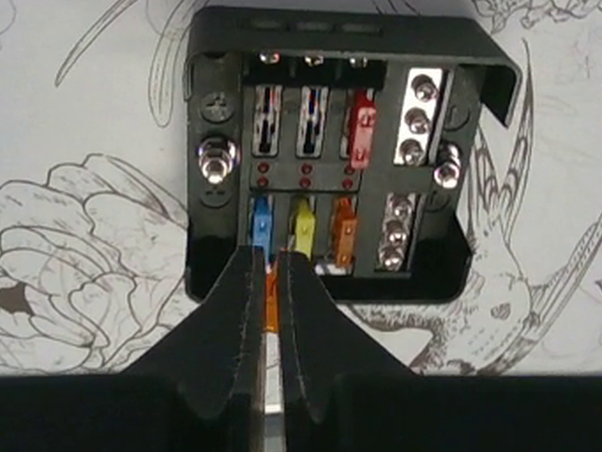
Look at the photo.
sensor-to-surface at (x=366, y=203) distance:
20.8 cm
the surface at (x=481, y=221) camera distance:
25.1 cm
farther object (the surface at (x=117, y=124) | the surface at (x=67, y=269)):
the surface at (x=67, y=269)
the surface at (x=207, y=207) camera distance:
21.5 cm
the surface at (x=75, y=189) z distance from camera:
22.7 cm
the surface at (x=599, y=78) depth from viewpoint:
22.0 cm
